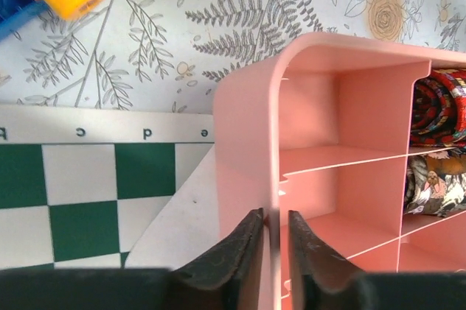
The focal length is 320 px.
how far forward along the tool axis is the pink tray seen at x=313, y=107 relative to the finger tips
Measure in millimetres.
Answer:
114
left or right of the jaws: the pink tray
Answer:
right
